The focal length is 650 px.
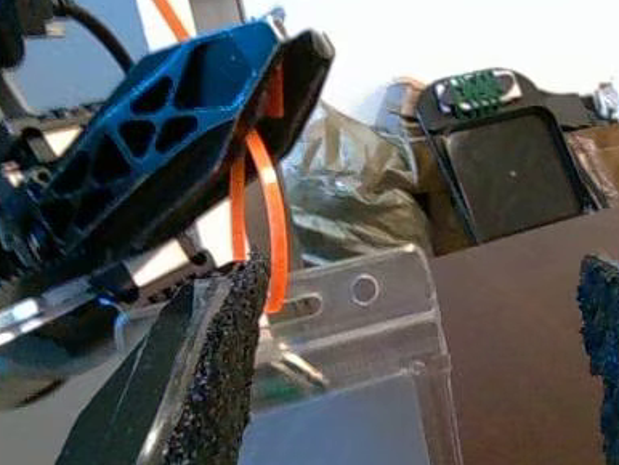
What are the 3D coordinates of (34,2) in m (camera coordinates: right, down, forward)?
(-0.087, -0.073, 0.209)

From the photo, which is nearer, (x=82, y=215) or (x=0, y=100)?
(x=82, y=215)

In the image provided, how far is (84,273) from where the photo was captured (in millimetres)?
145

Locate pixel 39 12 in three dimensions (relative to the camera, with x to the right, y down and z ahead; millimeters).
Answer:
(-86, -71, 212)

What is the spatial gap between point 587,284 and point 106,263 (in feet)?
0.32

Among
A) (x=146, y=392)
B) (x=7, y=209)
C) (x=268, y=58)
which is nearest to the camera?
(x=146, y=392)

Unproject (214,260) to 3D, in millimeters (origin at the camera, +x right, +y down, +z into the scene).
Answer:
(-24, 7, 171)

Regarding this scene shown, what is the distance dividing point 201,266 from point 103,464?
0.10 metres

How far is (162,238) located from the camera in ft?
0.46

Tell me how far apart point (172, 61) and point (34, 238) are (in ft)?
0.18

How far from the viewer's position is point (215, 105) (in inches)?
4.75

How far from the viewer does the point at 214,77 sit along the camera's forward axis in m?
0.12

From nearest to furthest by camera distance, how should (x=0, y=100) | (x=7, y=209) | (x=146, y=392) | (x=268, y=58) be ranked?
(x=146, y=392)
(x=268, y=58)
(x=7, y=209)
(x=0, y=100)

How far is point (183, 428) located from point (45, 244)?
0.09 m

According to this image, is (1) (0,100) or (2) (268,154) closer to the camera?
(2) (268,154)

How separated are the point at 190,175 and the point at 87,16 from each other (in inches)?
5.15

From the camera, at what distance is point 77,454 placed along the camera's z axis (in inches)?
2.95

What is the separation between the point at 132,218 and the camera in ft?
0.44

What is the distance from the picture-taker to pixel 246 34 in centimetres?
11.5

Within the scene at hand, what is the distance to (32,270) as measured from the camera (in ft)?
0.47

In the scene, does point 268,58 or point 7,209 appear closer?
point 268,58

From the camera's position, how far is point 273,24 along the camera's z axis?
11.4cm

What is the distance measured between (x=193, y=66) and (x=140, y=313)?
0.205 ft
